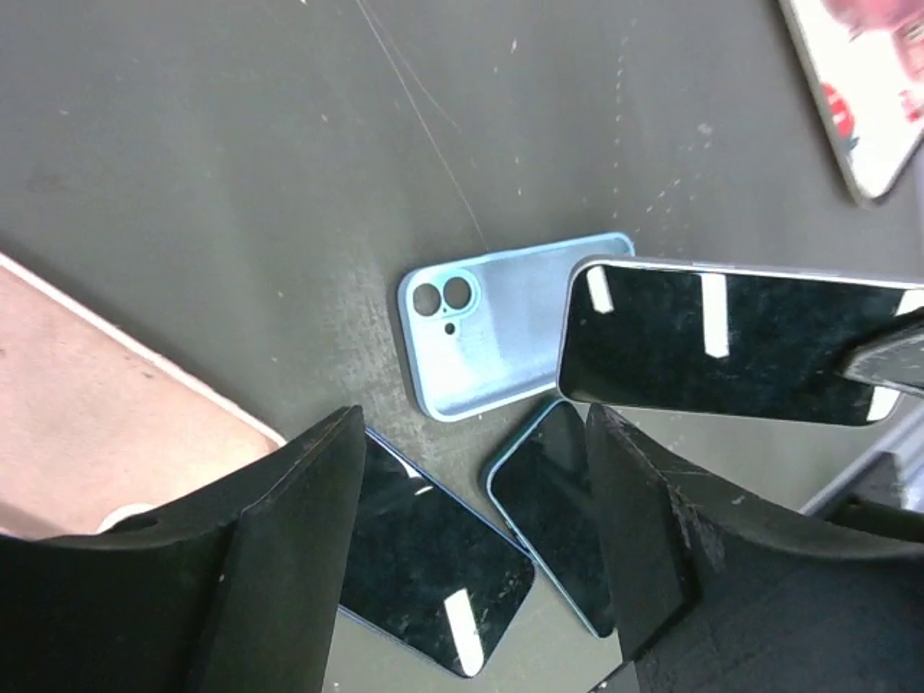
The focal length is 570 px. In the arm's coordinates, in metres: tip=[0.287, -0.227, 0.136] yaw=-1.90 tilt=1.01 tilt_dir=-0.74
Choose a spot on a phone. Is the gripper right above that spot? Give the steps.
Phone: at (661, 335)
Going straight down, the gripper lands at: (333, 395)
Error right in the picture ≈ 0.109 m
Error up in the picture ≈ 0.025 m
Picture right, in the arm's axes = (cos(yaw), sin(yaw)) = (cos(-1.90), sin(-1.90)) = (-0.323, -0.946)
Picture up, in the arm's axes = (-sin(yaw), cos(yaw)) = (0.946, -0.323)
Move = error right × picture right + error up × picture up = 0.109 × (-0.323, -0.946) + 0.025 × (0.946, -0.323) = (-0.012, -0.111) m
Target = tip + move = (0.287, -0.227) + (-0.012, -0.111) = (0.275, -0.338) m
Length of the move = √((-0.012)² + (-0.111)²) = 0.112 m
Lined up (within 0.02 m)? 0.112 ≥ 0.02, so no
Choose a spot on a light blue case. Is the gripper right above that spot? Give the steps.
Light blue case: at (482, 354)
Going straight down, the gripper lands at: (333, 395)
Error right in the picture ≈ 0.078 m
Error up in the picture ≈ 0.018 m
Picture right, in the arm's axes = (cos(yaw), sin(yaw)) = (cos(-1.90), sin(-1.90)) = (-0.323, -0.946)
Picture up, in the arm's axes = (-sin(yaw), cos(yaw)) = (0.946, -0.323)
Move = error right × picture right + error up × picture up = 0.078 × (-0.323, -0.946) + 0.018 × (0.946, -0.323) = (-0.008, -0.080) m
Target = tip + move = (0.287, -0.227) + (-0.008, -0.080) = (0.279, -0.307) m
Length of the move = √((-0.008)² + (-0.080)²) = 0.080 m
Lined up (within 0.02 m)? 0.080 ≥ 0.02, so no
